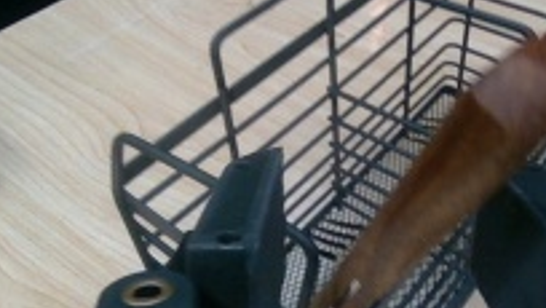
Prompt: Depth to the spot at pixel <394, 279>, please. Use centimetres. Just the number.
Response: 9.9

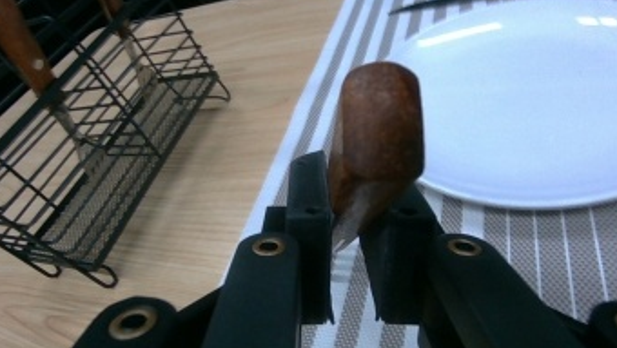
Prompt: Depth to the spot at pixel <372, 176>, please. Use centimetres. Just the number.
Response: 6.5

